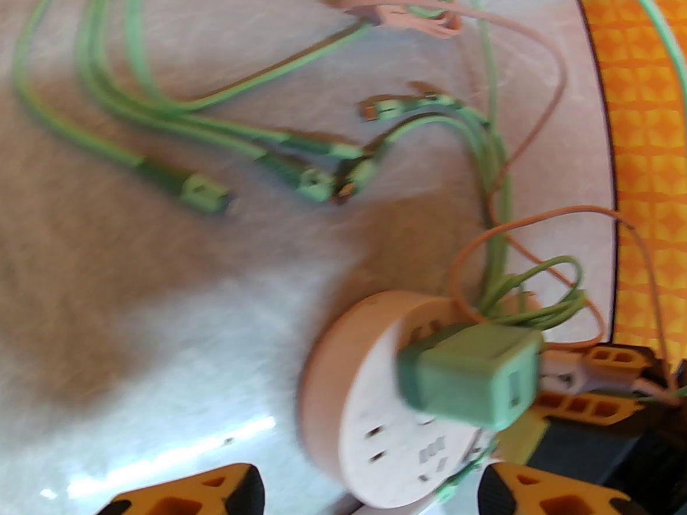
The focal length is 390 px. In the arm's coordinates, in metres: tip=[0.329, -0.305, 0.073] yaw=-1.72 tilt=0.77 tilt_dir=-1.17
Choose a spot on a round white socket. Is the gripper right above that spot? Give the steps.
Round white socket: at (364, 438)
Spot straight below the gripper: (236, 392)
Gap right in the picture ≈ 0.037 m
Gap up in the picture ≈ -0.018 m
Picture right, in the arm's axes = (cos(yaw), sin(yaw)) = (cos(-1.72), sin(-1.72)) = (-0.149, -0.989)
Picture up, in the arm's axes = (-sin(yaw), cos(yaw)) = (0.989, -0.149)
Move = gap right * picture right + gap up * picture up = 0.037 * (-0.149, -0.989) + (-0.018) * (0.989, -0.149) = (-0.023, -0.034) m
Goal = tip + move = (0.329, -0.305) + (-0.023, -0.034) = (0.306, -0.339) m
Length of the move = sqrt((-0.023)^2 + (-0.034)^2) = 0.041 m
Lined up (within 0.02 m)? 0.041 >= 0.02, so no
